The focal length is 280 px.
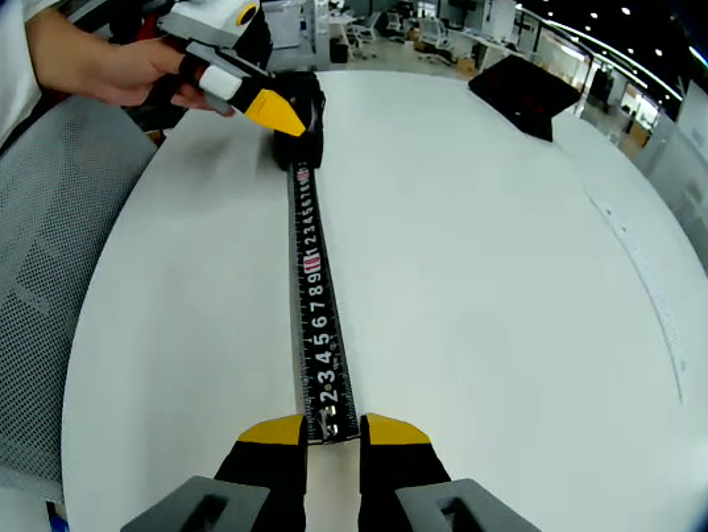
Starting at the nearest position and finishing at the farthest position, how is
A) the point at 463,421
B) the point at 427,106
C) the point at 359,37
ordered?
the point at 463,421, the point at 427,106, the point at 359,37

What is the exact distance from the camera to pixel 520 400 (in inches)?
5.12

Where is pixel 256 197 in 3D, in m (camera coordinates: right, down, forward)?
(-0.079, -0.057, 0.215)

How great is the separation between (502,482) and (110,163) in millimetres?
469

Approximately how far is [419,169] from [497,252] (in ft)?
0.346

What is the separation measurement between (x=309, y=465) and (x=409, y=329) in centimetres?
9.2

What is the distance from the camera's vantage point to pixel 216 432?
0.115m

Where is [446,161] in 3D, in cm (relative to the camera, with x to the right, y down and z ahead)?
(9.3, -10.4, 25.5)

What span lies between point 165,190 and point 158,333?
0.516 feet

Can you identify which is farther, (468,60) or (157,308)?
(468,60)

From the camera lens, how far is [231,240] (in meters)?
0.187

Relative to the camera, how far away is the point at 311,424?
107 mm

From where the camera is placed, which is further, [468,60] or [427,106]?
[468,60]

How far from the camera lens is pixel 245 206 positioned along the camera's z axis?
0.208m

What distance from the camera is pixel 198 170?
240 millimetres

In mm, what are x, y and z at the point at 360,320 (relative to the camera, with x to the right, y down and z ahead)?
(4, 31, 158)

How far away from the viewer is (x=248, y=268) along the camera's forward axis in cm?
17.5

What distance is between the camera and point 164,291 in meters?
0.161

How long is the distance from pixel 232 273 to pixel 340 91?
0.358 metres

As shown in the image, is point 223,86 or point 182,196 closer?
point 223,86

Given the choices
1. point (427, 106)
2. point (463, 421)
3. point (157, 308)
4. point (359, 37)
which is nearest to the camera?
point (463, 421)

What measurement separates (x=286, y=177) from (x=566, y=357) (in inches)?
10.38

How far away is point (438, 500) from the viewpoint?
45mm
